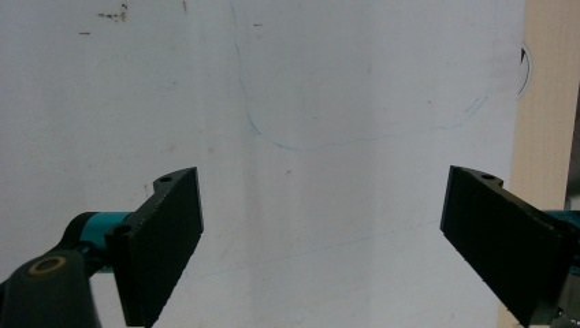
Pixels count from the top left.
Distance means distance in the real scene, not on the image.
Please determine how far apart the spot at [479, 181] and the spot at [272, 160] are.
Answer:
11.8cm
From where this photo was taken, how far away is the spot at [434, 166]?
Answer:
21.6cm
I'm wondering how far the spot at [504, 215] is from the spot at [175, 149].
Answer:
15.4cm
Which sits further from the lens, the spot at [175, 149] or the spot at [419, 145]?
Answer:
the spot at [419, 145]
